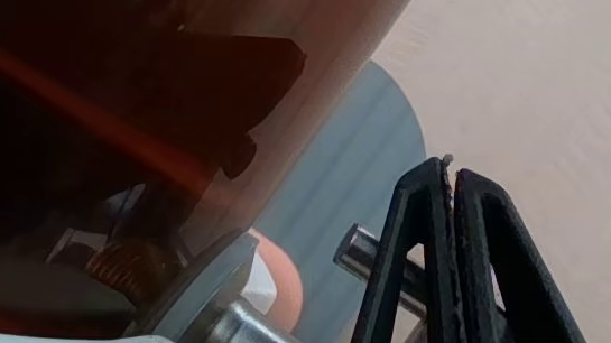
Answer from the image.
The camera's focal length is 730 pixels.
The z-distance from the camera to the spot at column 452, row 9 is 0.849 m.
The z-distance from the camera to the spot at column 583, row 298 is 0.857 m.
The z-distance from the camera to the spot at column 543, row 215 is 0.855 m.
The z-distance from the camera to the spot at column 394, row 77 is 0.859 m.
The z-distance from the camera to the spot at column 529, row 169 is 0.855 m.
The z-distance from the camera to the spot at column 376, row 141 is 0.847 m.
